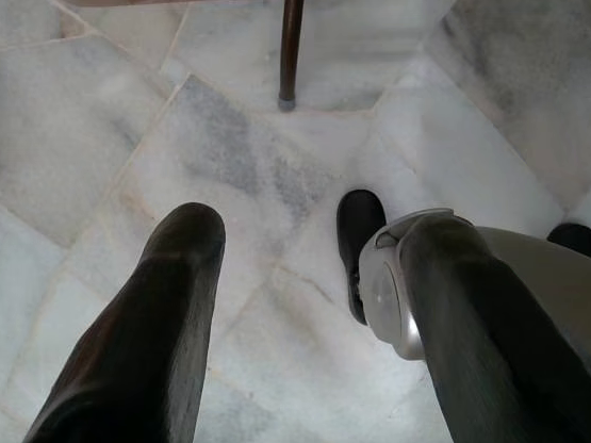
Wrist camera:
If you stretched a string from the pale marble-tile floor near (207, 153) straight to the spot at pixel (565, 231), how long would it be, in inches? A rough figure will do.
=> About 21 inches
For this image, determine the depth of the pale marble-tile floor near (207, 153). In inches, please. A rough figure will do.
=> About 25 inches
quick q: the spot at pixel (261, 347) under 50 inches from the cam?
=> Yep
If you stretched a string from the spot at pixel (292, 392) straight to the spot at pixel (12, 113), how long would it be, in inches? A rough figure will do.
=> About 24 inches
